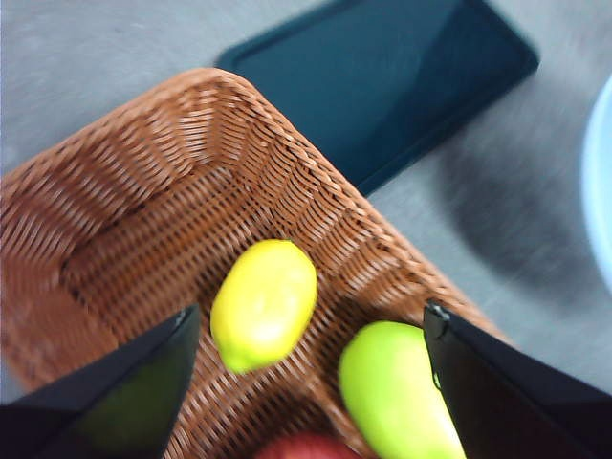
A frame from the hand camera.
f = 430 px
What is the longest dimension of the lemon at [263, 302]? It's about 0.079 meters long.
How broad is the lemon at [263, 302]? I'd say 0.055 meters.
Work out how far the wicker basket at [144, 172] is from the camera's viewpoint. Somewhere near 0.294 meters.
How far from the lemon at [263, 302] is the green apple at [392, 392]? It's about 0.081 meters.
